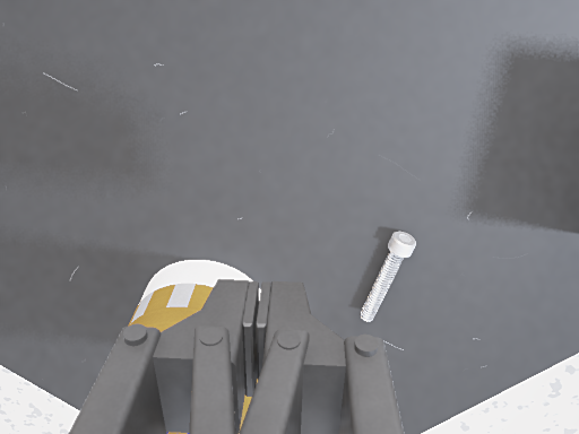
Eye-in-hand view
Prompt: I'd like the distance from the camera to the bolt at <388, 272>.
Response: It's roughly 0.201 meters from the lens.

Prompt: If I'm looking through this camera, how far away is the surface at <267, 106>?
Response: 0.177 meters, roughly.

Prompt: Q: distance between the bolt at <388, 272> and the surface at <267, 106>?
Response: I get 0.077 meters.

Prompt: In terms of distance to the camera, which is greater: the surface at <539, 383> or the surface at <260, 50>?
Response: Probably the surface at <539, 383>.

